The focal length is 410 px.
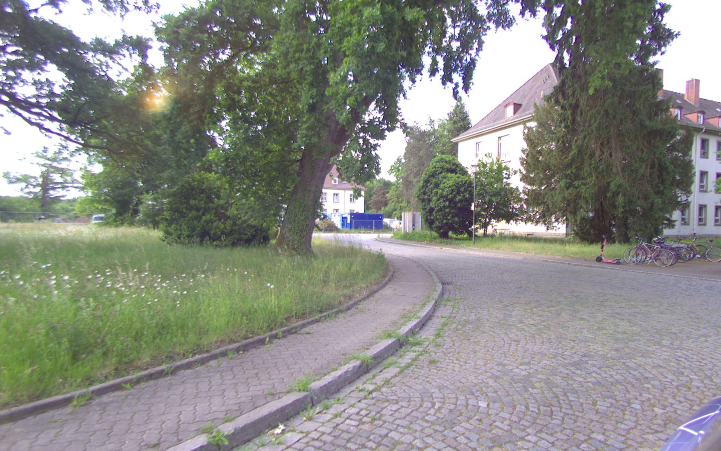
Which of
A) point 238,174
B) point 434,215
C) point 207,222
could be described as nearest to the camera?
point 238,174

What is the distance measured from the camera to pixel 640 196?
2151 centimetres

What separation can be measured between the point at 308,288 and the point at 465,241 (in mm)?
22723

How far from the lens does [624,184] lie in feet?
71.7

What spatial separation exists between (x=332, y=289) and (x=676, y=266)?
14.9 meters

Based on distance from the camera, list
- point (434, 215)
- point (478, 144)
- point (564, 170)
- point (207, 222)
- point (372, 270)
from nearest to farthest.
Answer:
point (372, 270) → point (207, 222) → point (564, 170) → point (434, 215) → point (478, 144)

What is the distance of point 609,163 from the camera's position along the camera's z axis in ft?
72.7

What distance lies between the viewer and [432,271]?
1284cm

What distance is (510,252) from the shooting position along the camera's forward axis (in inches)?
882

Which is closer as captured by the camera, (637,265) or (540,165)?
(637,265)

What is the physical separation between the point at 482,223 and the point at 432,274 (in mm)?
23767

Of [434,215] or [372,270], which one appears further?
[434,215]

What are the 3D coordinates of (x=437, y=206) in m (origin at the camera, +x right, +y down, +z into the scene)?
(5.81, -1.34, 30.41)

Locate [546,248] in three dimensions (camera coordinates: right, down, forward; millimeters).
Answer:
(10211, 1244, 22059)

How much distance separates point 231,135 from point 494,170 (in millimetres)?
22548

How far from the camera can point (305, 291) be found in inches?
291

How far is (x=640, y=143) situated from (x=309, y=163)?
1898 centimetres

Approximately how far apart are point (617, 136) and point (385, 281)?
67.1 feet

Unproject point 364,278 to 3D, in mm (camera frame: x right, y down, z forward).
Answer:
(105, 1210, 9609)

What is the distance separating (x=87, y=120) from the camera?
59.9 ft

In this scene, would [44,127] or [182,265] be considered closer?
[182,265]

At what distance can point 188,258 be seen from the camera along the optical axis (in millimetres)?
11506

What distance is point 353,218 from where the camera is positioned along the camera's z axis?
217ft
